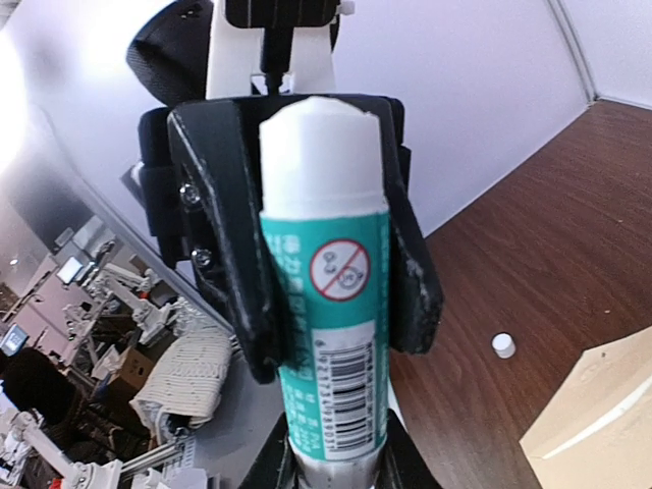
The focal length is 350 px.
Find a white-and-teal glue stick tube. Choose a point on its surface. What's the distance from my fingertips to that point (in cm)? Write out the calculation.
Where the fingertips would meet: pixel (336, 427), depth: about 9.2 cm
White-and-teal glue stick tube: pixel (324, 216), depth: about 5.3 cm
Ahead = object depth - fingertip depth = 5.3 - 9.2 = -3.9 cm
Right of the fingertips: about -0.3 cm
Down from the fingertips: about -5.8 cm
Total distance = sqrt(ahead^2 + right^2 + down^2) = sqrt((-3.9)^2 + (-0.3)^2 + (-5.8)^2) = 7.0 cm
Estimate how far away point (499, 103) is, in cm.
61.7
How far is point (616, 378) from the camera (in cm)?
25.3
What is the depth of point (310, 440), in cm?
6.3
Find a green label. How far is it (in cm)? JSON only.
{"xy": [331, 260], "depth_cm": 5.4}
